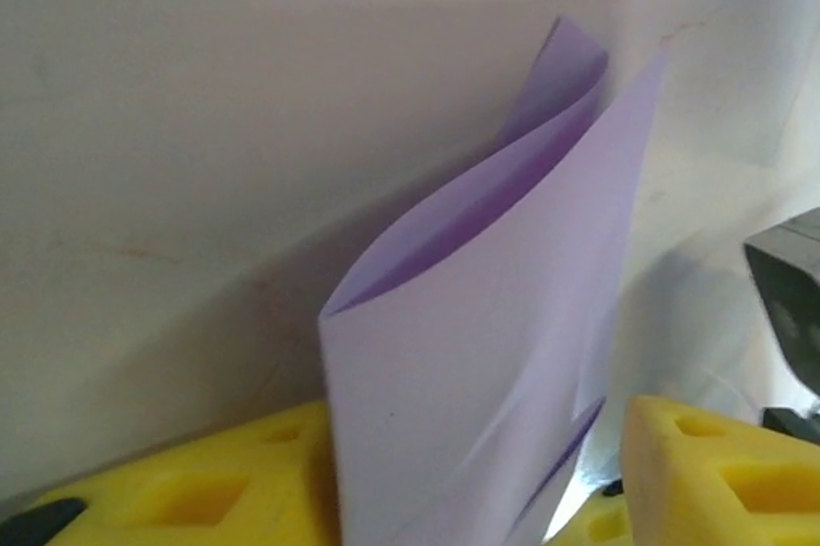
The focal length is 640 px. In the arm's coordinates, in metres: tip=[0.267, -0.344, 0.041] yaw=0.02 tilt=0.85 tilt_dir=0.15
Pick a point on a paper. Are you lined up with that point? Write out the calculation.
Paper: pixel (465, 367)
Going straight down, the gripper lands at: (433, 395)
Error right in the image ≈ 0.010 m
Error up in the image ≈ -0.001 m
Image right, in the arm's axes = (cos(yaw), sin(yaw)) = (cos(0.02), sin(0.02)) = (1.000, 0.020)
Image up, in the arm's axes = (-sin(yaw), cos(yaw)) = (-0.020, 1.000)
Move = error right × image right + error up × image up = 0.010 × (1.000, 0.020) + (-0.001) × (-0.020, 1.000) = (0.010, -0.001) m
New position = tip + move = (0.267, -0.344) + (0.010, -0.001) = (0.277, -0.345) m
Length of the move = √(0.010² + (-0.001)²) = 0.010 m
Lined up (within 0.02 m)? 0.010 < 0.02, so yes
